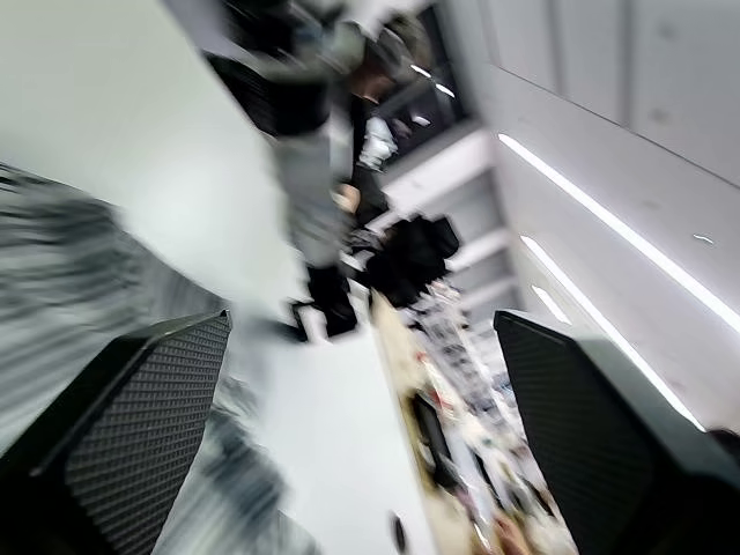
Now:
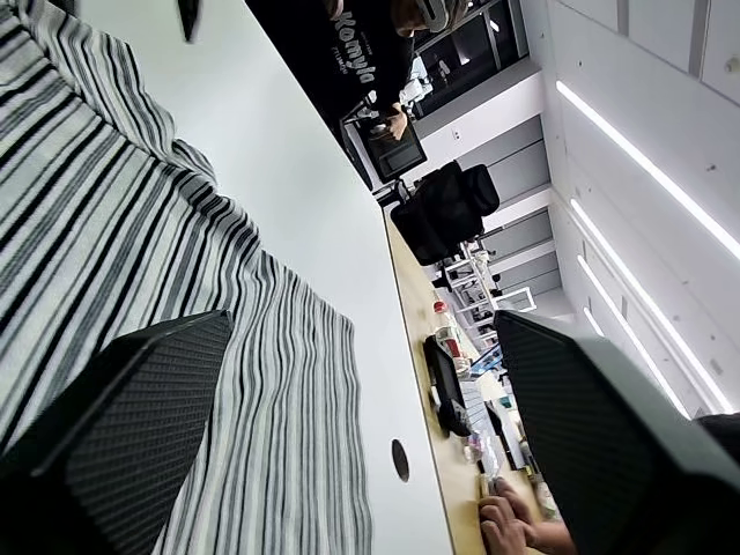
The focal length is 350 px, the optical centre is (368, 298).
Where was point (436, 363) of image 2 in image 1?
[422, 417]
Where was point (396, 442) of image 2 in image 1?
[391, 514]
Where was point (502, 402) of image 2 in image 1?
[485, 444]
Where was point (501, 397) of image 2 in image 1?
[483, 439]
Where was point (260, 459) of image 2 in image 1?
out of view
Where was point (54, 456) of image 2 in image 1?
on the gripper
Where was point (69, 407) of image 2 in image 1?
on the gripper
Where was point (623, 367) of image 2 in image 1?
on the gripper
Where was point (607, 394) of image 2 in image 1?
on the gripper
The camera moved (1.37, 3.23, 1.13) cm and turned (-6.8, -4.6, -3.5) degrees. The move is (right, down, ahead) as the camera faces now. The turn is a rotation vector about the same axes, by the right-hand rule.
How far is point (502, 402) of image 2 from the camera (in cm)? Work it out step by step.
In image 1: (485, 444)
Lens distortion: small
Corrected for the turn = (485, 444) rotated by (6.8, 4.6, 3.5) degrees = (503, 408)
Parallax in y = 408 - 402 = 6 px, too small to triangulate
Estimated depth: about 144.0 cm
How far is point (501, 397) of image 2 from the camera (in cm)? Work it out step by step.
In image 1: (483, 439)
Lens distortion: small
Corrected for the turn = (483, 439) rotated by (6.8, 4.6, 3.5) degrees = (502, 403)
Parallax in y = 403 - 397 = 6 px, too small to triangulate
Estimated depth: about 148.3 cm
